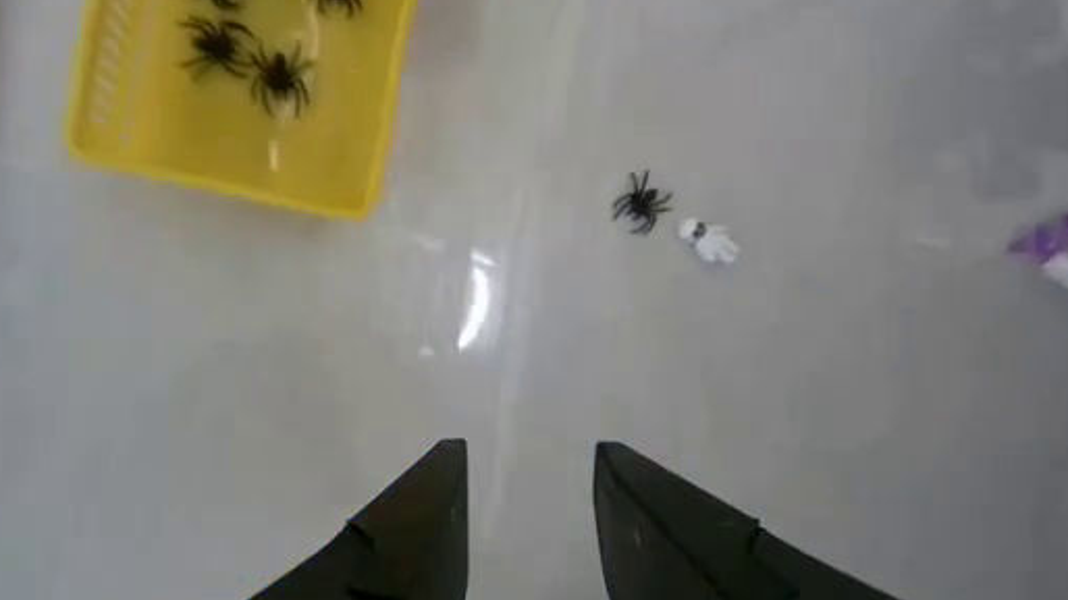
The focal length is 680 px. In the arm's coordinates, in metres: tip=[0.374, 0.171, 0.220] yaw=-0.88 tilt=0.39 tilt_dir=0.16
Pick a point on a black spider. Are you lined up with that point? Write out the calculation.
Black spider: pixel (636, 204)
Where the gripper would land: (403, 386)
Offset right in the picture ~ 0.121 m
Offset up in the picture ~ 0.093 m
Picture right, in the arm's axes = (cos(yaw), sin(yaw)) = (cos(-0.88), sin(-0.88)) = (0.637, -0.771)
Picture up, in the arm's axes = (-sin(yaw), cos(yaw)) = (0.771, 0.637)
Move = offset right * picture right + offset up * picture up = 0.121 * (0.637, -0.771) + 0.093 * (0.771, 0.637) = (0.149, -0.034) m
Goal = tip + move = (0.374, 0.171) + (0.149, -0.034) = (0.523, 0.137) m
Distance to move = sqrt(0.149**2 + (-0.034)**2) = 0.153 m
Lined up (within 0.02 m)? 0.153 >= 0.02, so no
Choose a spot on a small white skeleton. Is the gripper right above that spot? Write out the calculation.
Small white skeleton: pixel (705, 235)
Where the gripper would land: (403, 386)
Offset right in the picture ~ 0.158 m
Offset up in the picture ~ 0.077 m
Picture right, in the arm's axes = (cos(yaw), sin(yaw)) = (cos(-0.88), sin(-0.88)) = (0.637, -0.771)
Picture up, in the arm's axes = (-sin(yaw), cos(yaw)) = (0.771, 0.637)
Move = offset right * picture right + offset up * picture up = 0.158 * (0.637, -0.771) + 0.077 * (0.771, 0.637) = (0.160, -0.073) m
Goal = tip + move = (0.374, 0.171) + (0.160, -0.073) = (0.534, 0.098) m
Distance to move = sqrt(0.160**2 + (-0.073)**2) = 0.176 m
Lined up (within 0.02 m)? 0.176 >= 0.02, so no
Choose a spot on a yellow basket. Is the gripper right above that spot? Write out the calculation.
Yellow basket: pixel (173, 127)
Where the gripper would land: (403, 386)
Offset right in the picture ~ -0.102 m
Offset up in the picture ~ 0.115 m
Picture right, in the arm's axes = (cos(yaw), sin(yaw)) = (cos(-0.88), sin(-0.88)) = (0.637, -0.771)
Picture up, in the arm's axes = (-sin(yaw), cos(yaw)) = (0.771, 0.637)
Move = offset right * picture right + offset up * picture up = -0.102 * (0.637, -0.771) + 0.115 * (0.771, 0.637) = (0.024, 0.152) m
Goal = tip + move = (0.374, 0.171) + (0.024, 0.152) = (0.398, 0.323) m
Distance to move = sqrt(0.024**2 + 0.152**2) = 0.154 m
Lined up (within 0.02 m)? 0.154 >= 0.02, so no
